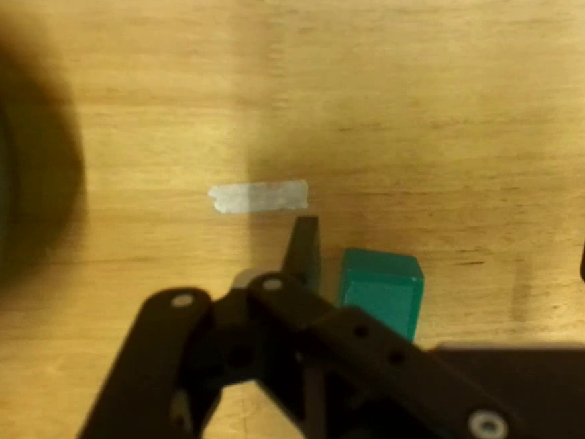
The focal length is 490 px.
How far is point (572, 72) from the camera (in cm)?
20.1
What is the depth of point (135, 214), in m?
0.210
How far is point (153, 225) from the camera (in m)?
0.211
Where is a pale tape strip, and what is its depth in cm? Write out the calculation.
Location: (260, 197)
Edge pixels: (211, 200), (307, 195)
Size in the image = √((307 - 211)² + (200 - 195)²) = 96 px
Actual size ≈ 4.1 cm
Distance from the camera = focal length · actual size / size in the image = 490 · 4.1 / 96 = 20.9 cm
